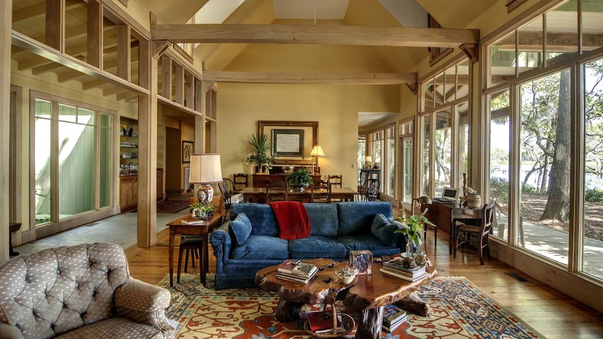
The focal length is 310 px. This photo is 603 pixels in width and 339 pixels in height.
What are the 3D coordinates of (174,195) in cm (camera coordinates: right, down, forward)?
(-469, 95, 1125)

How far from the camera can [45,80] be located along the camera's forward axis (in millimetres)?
5336

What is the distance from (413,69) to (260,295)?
22.2ft

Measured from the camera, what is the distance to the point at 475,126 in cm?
484

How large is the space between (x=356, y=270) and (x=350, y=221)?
1.49m

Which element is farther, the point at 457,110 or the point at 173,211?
the point at 173,211

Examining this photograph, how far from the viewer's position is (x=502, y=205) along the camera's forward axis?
4.36 m

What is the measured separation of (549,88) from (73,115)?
311 inches

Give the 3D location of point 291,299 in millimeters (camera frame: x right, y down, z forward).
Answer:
(-74, 941, 2207)

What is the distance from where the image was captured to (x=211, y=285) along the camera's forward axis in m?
3.34

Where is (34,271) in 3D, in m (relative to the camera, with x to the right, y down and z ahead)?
(-1.48, 0.56, 1.69)

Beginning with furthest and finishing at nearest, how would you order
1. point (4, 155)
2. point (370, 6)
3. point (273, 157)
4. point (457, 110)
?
point (273, 157)
point (370, 6)
point (457, 110)
point (4, 155)

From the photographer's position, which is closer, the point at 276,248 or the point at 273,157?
the point at 276,248

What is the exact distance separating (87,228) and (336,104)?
683cm

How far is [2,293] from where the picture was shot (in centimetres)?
154

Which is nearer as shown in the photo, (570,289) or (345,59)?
(570,289)

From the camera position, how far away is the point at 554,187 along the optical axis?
3441 mm

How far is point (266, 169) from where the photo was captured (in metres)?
8.85

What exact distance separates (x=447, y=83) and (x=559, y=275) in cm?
398

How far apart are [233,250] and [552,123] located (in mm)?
3851

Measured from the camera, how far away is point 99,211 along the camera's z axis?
6.84 m

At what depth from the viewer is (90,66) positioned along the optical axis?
341 centimetres

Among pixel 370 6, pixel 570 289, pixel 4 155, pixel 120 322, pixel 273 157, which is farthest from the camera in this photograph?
pixel 273 157
